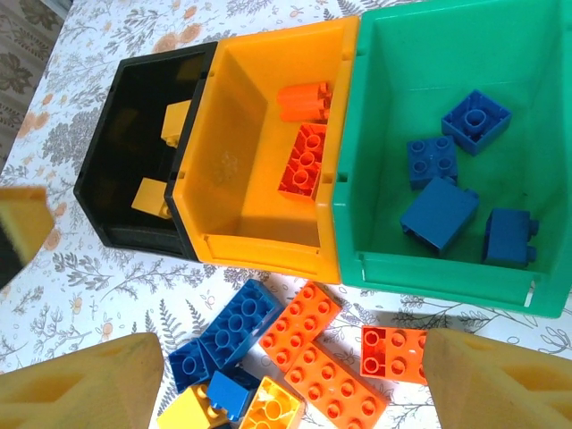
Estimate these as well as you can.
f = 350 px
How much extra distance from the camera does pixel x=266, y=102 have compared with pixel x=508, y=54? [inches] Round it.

4 inches

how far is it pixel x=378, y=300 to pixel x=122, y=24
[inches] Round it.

21 inches

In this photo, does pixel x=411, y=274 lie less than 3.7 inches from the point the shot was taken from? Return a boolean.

false

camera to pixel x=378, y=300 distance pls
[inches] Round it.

10 inches

